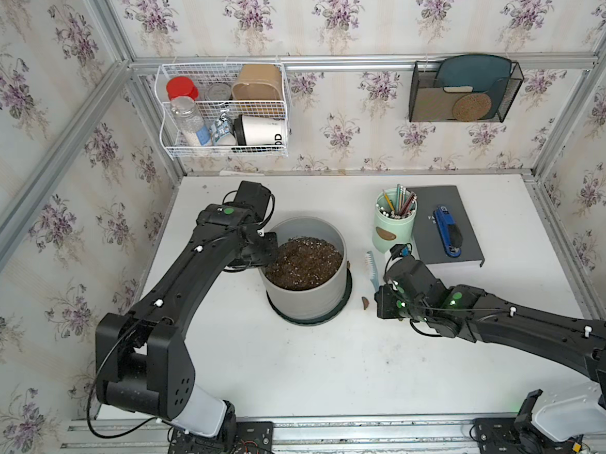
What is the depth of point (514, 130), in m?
1.170
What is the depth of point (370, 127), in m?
1.153
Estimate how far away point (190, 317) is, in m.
0.489
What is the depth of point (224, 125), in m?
0.935
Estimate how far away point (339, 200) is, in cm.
124.1
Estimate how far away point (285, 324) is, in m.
0.894
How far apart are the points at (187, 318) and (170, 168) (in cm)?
86.3
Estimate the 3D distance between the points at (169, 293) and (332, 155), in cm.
81.9
